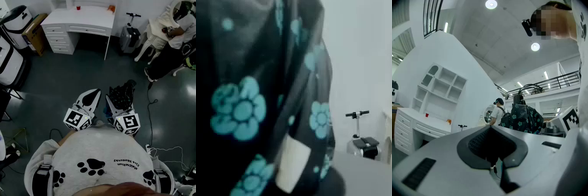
distance from camera to the surface at (353, 101)?
A: 6.37 metres B: 1.72 metres C: 3.31 metres
B: 1.72 metres
What is the distance between the camera and the surface at (344, 65)?
A: 1.71 metres B: 1.01 metres C: 2.89 metres
A: 1.71 metres
How far is the surface at (339, 94) from where the picture was taken?
A: 2.99 metres B: 1.77 metres
B: 1.77 metres
Checking: how far is the surface at (345, 107) from the surface at (339, 94)?
A: 1.50 metres B: 0.16 metres C: 0.34 metres D: 0.71 metres
B: 0.16 metres
Say whether the surface at (334, 24) is located less than 2 metres from the camera that shot this.
A: Yes B: No
A: Yes
Please tell me the depth of the surface at (345, 107) as seen from the camera.
A: 1.75 metres B: 3.26 metres
A: 1.75 metres
